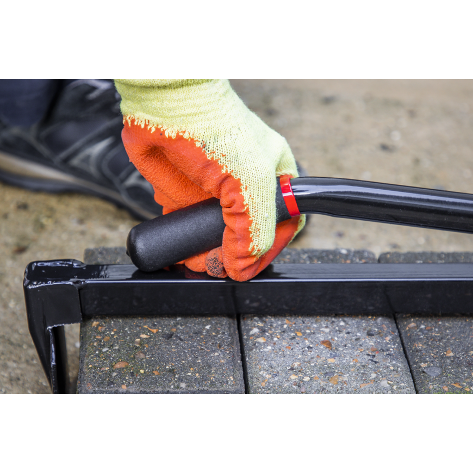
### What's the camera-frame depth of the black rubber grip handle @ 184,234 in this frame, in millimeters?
Its depth is about 488 millimeters.

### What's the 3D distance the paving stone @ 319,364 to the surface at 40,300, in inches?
7.1 inches or so.

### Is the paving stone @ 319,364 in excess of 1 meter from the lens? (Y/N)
N

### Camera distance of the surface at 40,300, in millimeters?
495 millimeters from the camera.

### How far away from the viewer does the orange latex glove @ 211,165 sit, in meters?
It's roughly 0.464 meters from the lens.

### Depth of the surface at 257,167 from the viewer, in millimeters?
I'd say 468 millimeters.

